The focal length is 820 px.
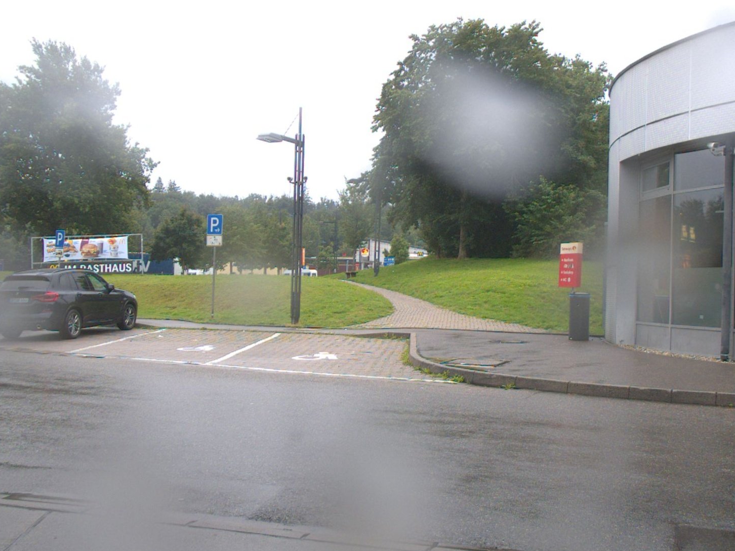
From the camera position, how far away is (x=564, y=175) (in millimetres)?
42989

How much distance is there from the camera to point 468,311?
24.6 metres

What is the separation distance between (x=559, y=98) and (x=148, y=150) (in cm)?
2738

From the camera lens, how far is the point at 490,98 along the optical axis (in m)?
41.7

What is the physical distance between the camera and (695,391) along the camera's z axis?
392 inches

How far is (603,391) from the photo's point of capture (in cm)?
1045

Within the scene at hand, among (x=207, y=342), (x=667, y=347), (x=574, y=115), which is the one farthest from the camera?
(x=574, y=115)

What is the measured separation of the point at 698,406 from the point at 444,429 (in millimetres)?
3541

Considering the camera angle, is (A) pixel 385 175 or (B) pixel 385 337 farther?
(A) pixel 385 175

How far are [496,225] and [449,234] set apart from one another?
126 inches

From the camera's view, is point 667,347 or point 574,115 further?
point 574,115

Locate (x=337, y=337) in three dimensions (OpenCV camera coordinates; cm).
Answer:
(-70, 140, 1923)

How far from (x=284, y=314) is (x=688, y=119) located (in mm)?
13950

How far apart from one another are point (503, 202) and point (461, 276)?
15952 millimetres

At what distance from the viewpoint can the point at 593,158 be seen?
4110cm

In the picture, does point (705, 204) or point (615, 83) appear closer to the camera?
point (615, 83)

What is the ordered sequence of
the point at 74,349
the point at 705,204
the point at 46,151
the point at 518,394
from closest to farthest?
the point at 518,394 < the point at 74,349 < the point at 705,204 < the point at 46,151

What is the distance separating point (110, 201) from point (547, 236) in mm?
28917

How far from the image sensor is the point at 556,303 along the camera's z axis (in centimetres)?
2809

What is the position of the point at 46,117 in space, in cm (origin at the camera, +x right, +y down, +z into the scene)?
(-2066, -970, 5247)

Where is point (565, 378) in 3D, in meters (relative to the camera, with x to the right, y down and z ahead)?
(2.69, 1.33, 11.11)

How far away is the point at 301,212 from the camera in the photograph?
76.4ft

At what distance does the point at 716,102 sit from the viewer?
1397 cm
